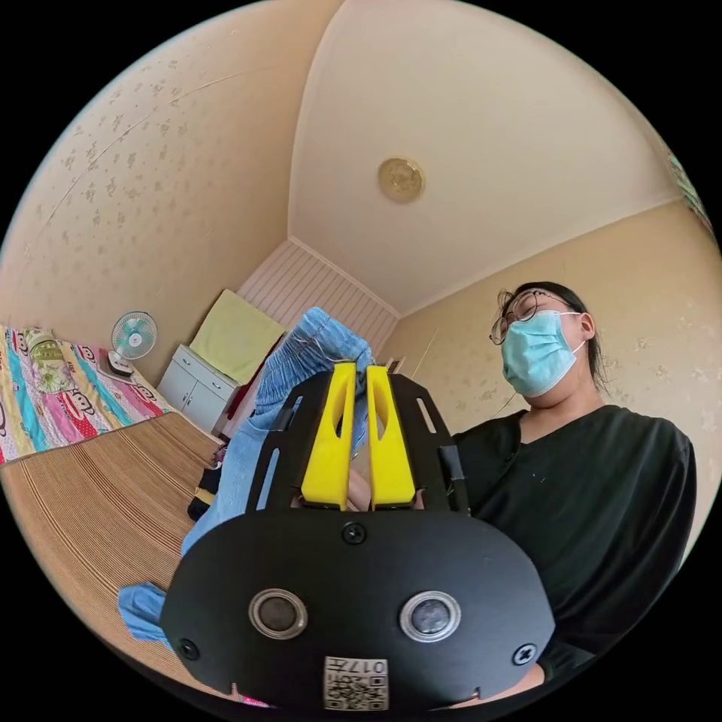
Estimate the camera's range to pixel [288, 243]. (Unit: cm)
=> The depth is 317.3 cm.
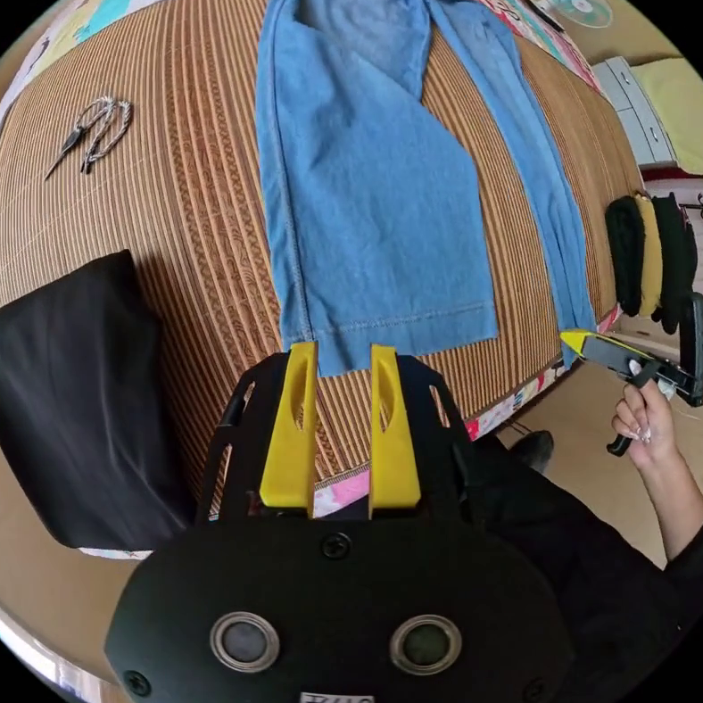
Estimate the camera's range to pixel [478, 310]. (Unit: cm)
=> The depth is 29.0 cm.
